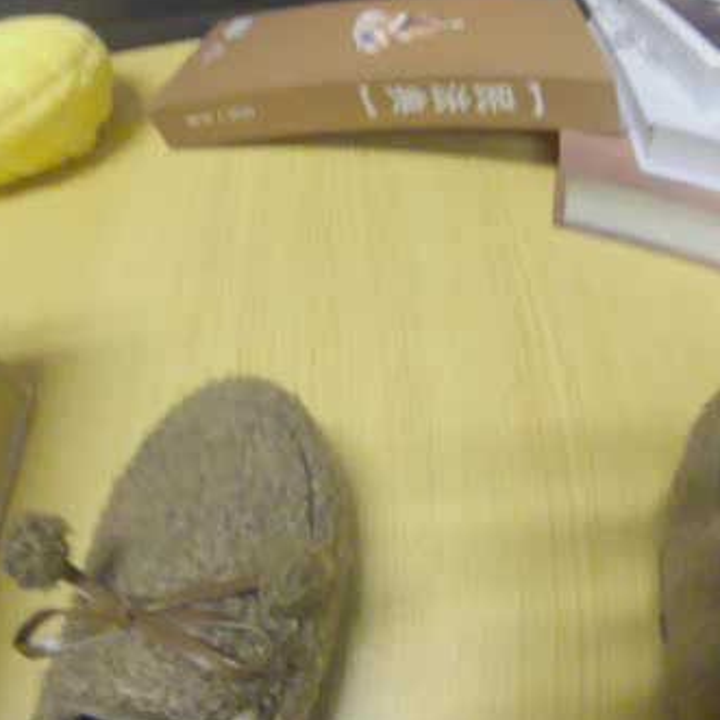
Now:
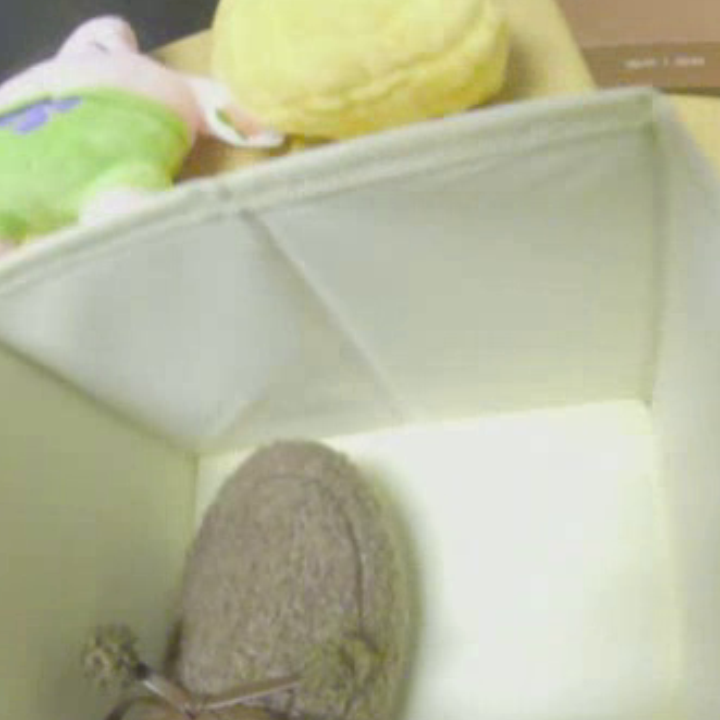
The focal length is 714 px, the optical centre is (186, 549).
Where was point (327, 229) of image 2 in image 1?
out of view
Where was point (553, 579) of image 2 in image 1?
out of view
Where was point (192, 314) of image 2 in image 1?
out of view
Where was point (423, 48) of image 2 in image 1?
out of view
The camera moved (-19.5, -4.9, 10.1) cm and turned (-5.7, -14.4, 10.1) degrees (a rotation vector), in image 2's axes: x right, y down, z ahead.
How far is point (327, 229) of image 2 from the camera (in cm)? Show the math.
In image 1: out of view, so can't triangulate
Estimated depth ~ 15.0 cm
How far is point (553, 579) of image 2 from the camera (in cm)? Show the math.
In image 1: out of view, so can't triangulate
Estimated depth ~ 23.8 cm
